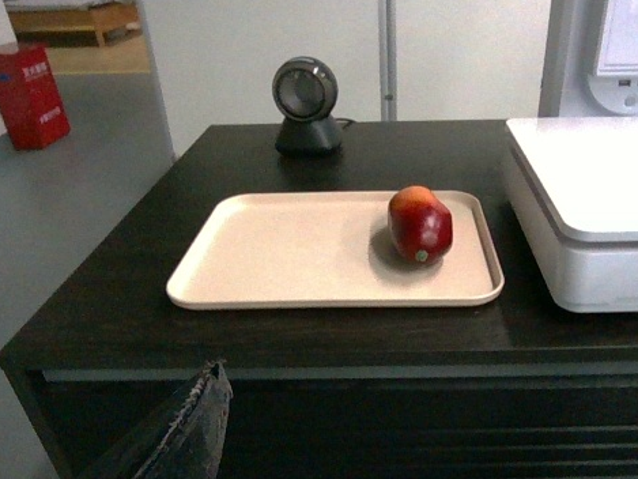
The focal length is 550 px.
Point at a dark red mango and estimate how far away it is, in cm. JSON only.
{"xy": [421, 223], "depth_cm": 49.9}
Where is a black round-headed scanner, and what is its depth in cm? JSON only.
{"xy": [306, 105], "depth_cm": 77.0}
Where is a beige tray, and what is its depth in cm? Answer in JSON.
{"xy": [289, 257], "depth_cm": 54.5}
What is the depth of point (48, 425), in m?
0.461
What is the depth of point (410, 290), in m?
0.490
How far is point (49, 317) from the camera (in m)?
0.469
